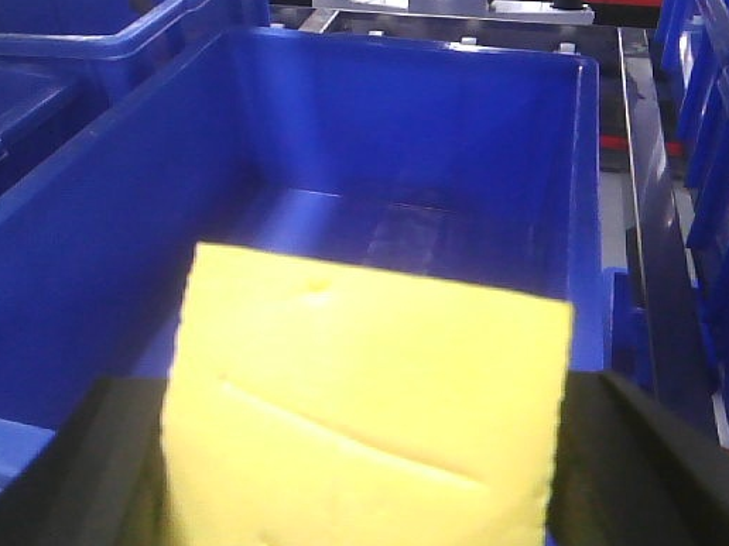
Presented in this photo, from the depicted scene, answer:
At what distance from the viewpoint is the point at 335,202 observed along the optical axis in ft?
2.33

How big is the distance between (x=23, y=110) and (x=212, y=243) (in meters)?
0.20

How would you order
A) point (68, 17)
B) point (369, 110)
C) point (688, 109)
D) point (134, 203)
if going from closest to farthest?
point (134, 203) < point (369, 110) < point (688, 109) < point (68, 17)

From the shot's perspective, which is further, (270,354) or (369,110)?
(369,110)

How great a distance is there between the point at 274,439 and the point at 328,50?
1.936 ft

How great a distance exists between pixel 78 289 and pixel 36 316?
1.65 inches

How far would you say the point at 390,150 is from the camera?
2.209ft

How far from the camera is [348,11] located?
1069 mm

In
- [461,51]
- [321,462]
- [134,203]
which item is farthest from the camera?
[461,51]

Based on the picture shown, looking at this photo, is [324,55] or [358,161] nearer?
[324,55]

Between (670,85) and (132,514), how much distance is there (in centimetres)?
93.1

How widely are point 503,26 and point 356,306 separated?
1.01m

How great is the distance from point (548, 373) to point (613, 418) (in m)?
0.02

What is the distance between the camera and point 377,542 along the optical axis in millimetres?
83

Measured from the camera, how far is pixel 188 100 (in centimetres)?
59.9

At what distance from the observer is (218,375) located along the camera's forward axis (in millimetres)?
87

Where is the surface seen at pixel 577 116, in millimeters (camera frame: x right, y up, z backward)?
(156, 116, -511)

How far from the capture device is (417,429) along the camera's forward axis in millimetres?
83

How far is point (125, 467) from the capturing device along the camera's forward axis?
83mm

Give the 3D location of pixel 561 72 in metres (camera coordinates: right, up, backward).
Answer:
(0.166, 0.169, -0.583)

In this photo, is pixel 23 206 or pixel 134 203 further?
pixel 134 203

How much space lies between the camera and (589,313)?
35.0 centimetres

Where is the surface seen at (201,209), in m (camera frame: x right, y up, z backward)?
(-0.151, 0.059, -0.644)
